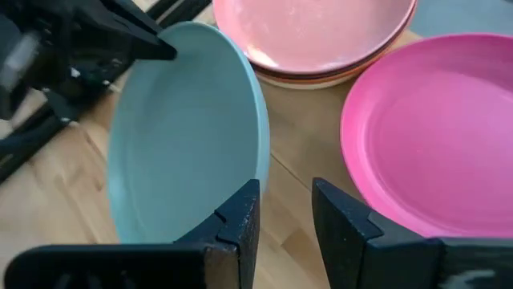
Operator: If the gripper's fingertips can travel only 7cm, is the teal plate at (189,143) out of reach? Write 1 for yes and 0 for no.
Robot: 1
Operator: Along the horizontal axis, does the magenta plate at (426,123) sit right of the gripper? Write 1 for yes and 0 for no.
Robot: 1
